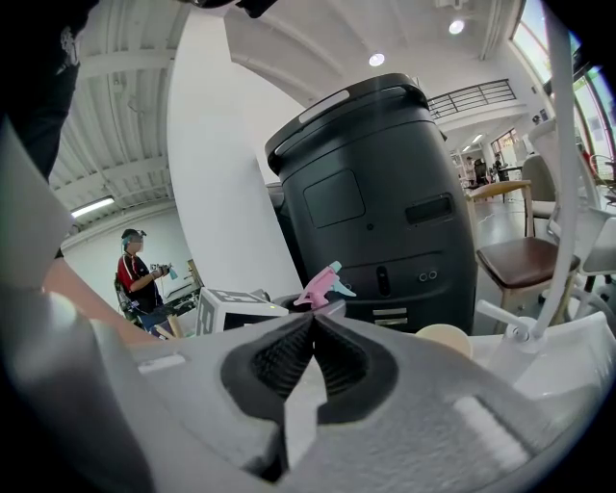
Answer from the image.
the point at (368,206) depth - 33.6 centimeters
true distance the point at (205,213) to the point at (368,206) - 38.7 centimeters
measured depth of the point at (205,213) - 29.1 centimeters
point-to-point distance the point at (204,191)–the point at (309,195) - 27.5 centimeters
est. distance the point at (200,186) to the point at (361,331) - 40.3 centimeters
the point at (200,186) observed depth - 28.5 centimeters
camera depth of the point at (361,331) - 7.4 centimeters
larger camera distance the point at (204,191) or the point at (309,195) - the point at (309,195)
